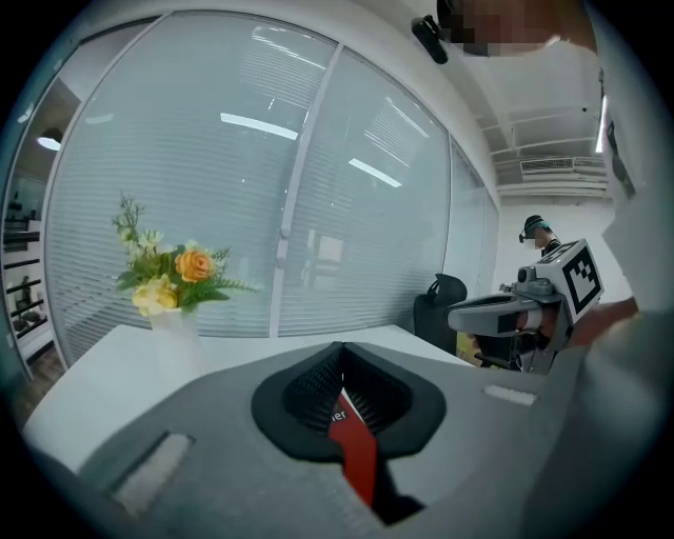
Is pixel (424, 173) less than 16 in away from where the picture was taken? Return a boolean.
false
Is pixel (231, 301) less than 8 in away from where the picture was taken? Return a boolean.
false
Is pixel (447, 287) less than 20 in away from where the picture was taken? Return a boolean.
false
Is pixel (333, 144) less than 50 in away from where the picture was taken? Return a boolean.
true
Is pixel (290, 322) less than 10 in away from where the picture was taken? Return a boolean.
false
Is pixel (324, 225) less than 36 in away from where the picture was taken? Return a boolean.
true
